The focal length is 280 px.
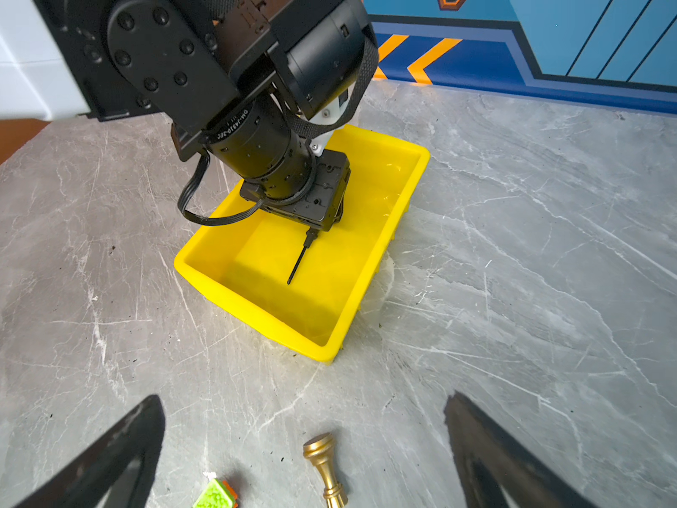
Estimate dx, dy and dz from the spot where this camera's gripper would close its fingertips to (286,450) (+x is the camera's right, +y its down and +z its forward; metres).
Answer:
(-0.035, 0.116, 0.160)

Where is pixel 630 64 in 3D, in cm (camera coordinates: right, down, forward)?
(39.6, -24.5, 43.5)

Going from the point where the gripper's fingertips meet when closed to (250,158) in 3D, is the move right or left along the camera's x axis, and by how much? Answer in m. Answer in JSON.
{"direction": "left", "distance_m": 0.049}

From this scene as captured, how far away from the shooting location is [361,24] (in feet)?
0.530

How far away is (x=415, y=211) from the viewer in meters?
0.376

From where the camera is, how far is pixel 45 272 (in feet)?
1.143

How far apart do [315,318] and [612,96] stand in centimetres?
54.1

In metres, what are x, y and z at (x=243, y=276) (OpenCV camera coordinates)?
(-0.117, 0.025, 0.334)

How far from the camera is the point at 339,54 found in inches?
6.47

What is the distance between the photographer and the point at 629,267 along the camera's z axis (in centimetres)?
33.1

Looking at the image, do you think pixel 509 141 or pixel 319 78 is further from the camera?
pixel 509 141

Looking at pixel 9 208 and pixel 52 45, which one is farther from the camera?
pixel 9 208

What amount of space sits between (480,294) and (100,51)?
0.348m

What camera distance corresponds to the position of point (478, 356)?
0.291 meters

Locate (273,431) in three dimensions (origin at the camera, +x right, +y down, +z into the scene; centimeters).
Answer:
(-6.1, 15.3, 26.2)

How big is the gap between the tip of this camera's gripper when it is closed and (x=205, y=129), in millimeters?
150

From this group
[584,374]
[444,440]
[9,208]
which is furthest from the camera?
[9,208]

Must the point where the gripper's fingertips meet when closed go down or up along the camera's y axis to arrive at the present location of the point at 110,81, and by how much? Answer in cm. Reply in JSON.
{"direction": "up", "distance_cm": 12.2}

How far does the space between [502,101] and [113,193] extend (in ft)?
2.073

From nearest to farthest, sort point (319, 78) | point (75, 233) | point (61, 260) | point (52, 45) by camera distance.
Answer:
point (52, 45)
point (319, 78)
point (61, 260)
point (75, 233)

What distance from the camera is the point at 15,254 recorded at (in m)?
0.365

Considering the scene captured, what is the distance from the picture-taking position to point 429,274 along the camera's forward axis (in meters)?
0.333

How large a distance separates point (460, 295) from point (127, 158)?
1.819ft

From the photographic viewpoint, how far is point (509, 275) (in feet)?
1.084

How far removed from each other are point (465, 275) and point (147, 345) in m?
0.361

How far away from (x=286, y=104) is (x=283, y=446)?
0.265 metres
